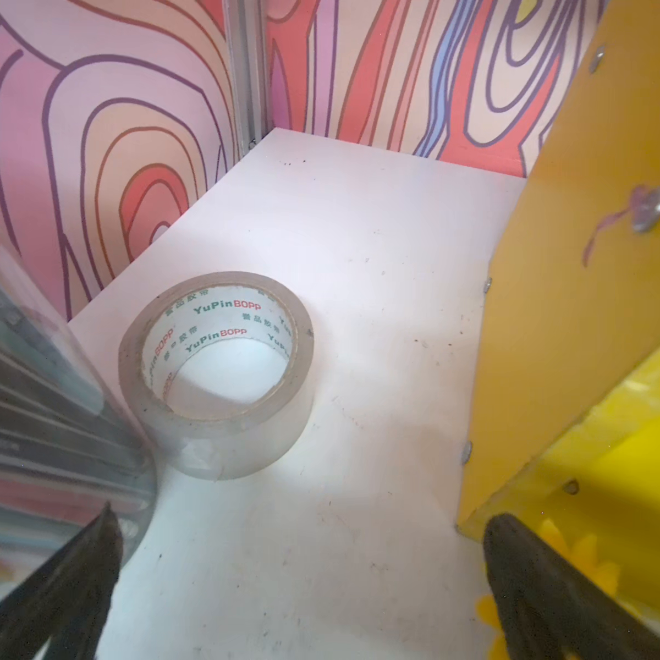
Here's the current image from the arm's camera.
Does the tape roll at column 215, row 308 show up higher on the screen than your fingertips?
Yes.
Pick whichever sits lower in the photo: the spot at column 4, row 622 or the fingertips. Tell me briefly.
In the photo, the spot at column 4, row 622 appears lower than the fingertips.
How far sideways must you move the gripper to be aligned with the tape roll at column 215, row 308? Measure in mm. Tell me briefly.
Around 51mm left.
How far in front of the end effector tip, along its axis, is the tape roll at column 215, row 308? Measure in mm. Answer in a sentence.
It's 140mm.
